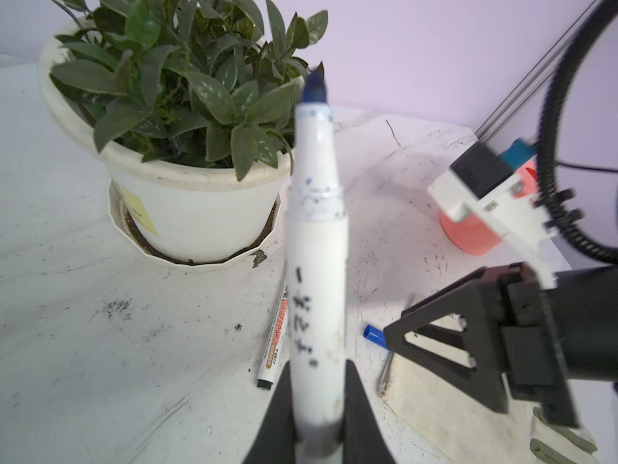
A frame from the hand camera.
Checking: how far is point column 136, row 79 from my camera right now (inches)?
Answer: 4.7 inches.
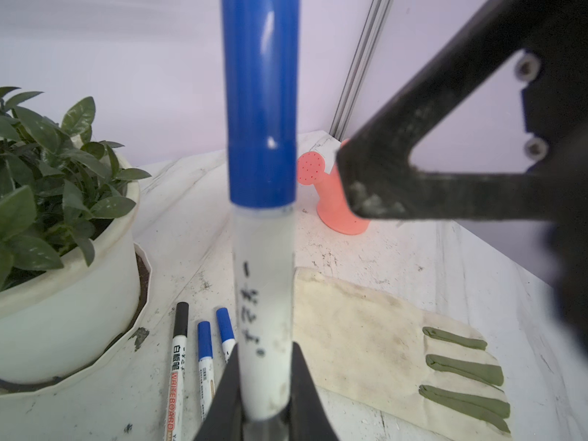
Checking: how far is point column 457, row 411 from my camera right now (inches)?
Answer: 10.7 inches.
